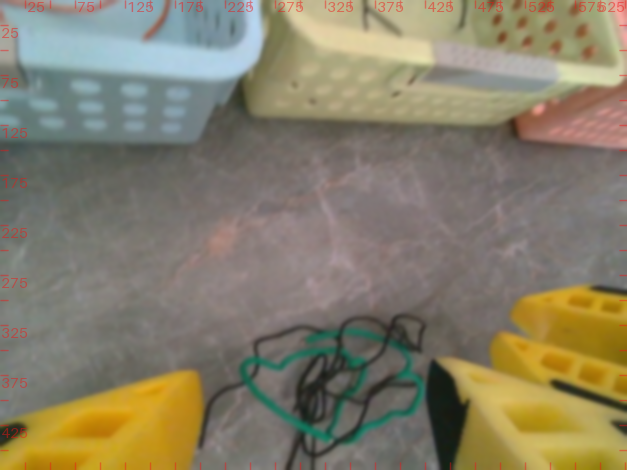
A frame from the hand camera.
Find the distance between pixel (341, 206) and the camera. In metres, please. 0.220 meters from the camera.
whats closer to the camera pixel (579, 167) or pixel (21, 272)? Pixel (21, 272), I think.
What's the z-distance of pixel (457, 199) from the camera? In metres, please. It's about 0.257 meters away.
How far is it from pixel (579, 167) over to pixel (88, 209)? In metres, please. About 0.361 meters.
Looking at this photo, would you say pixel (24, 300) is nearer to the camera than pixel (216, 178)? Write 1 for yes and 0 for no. 1
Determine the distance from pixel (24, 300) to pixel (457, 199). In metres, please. Close to 0.242 meters.
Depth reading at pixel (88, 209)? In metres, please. That's 0.168 meters.
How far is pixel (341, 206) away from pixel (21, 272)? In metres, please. Best guess: 0.153 meters.
